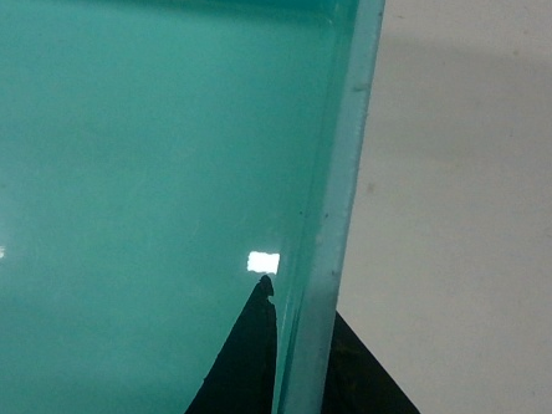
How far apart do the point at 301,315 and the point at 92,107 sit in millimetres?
136

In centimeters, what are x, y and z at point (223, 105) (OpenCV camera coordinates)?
(-1.9, -3.7, 17.9)

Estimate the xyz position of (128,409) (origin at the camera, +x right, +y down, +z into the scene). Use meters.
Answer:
(-0.046, 0.063, 0.153)

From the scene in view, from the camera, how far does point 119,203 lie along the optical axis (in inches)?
6.64

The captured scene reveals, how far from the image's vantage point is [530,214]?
0.185 metres

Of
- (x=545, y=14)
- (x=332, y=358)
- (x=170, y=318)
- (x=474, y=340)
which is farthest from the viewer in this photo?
(x=545, y=14)

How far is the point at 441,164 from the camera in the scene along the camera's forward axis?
7.37 inches

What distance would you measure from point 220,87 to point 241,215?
49 millimetres

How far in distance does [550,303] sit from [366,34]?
15.2 centimetres

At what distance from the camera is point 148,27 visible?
0.186 m

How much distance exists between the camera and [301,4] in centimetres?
18.6

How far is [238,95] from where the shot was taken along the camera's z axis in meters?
0.181

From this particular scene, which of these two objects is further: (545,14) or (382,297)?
(545,14)

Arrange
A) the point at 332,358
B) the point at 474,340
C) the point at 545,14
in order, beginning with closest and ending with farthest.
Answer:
1. the point at 332,358
2. the point at 474,340
3. the point at 545,14

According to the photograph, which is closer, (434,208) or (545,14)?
(434,208)

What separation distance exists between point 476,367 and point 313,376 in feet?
0.436

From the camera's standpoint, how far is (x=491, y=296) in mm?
182

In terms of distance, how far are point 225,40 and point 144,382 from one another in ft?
0.407

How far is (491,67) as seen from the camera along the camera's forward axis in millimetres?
201

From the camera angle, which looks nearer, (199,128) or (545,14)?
(199,128)

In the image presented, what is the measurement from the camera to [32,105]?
17.8 centimetres

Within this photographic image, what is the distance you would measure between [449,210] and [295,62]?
0.254 ft

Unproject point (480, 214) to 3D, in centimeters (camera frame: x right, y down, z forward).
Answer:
(7.3, 0.2, 18.2)
